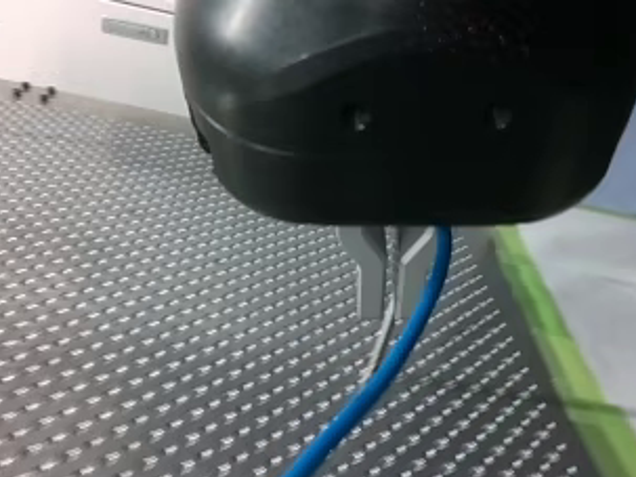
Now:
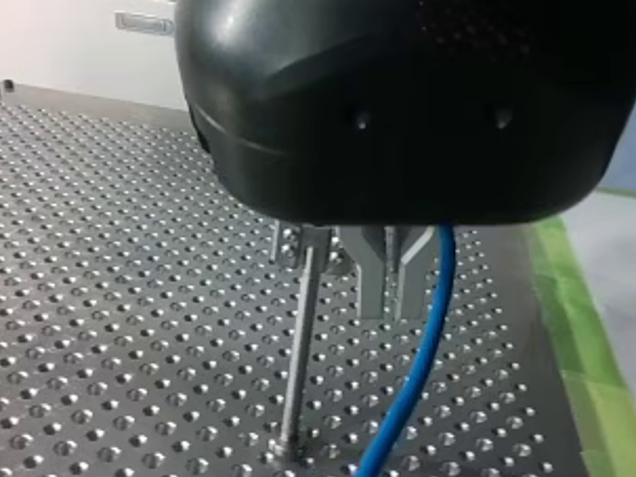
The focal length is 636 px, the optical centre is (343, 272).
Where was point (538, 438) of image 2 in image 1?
[525, 371]
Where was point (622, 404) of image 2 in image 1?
[574, 350]
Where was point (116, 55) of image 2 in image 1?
[98, 57]
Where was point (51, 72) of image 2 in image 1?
[33, 69]
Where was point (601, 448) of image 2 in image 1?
[565, 377]
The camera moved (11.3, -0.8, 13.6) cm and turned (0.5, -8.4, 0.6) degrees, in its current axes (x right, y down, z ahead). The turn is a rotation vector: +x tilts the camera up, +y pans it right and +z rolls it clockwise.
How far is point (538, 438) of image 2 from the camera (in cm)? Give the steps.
Match in image 1: (525, 371)
Lens distortion: small
Corrected for the turn = (525, 371) rotated by (-0.5, 8.4, -0.6) degrees = (633, 380)
Parallax in x = 633 - 538 = 95 px
Pixels from centre = 633 - 343 = 290 px
Depth = (focal length * move right - pixels from centre * move ahead) / parallax = (636 * 11.3 - 290 * 13.6) / 95 = (7186.8 - 3944) / 95 = 3242.8 / 95 = 34.1 cm
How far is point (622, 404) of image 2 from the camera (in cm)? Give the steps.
Match in image 1: (574, 350)
Lens distortion: small
Corrected for the turn = (574, 350) rotated by (-0.5, 8.4, -0.6) degrees = (688, 358)
Parallax in x = 688 - 622 = 66 px
Pixels from centre = 688 - 343 = 345 px
Depth = (focal length * move right - pixels from centre * move ahead) / parallax = (636 * 11.3 - 345 * 13.6) / 66 = (7186.8 - 4692) / 66 = 2494.8 / 66 = 37.8 cm
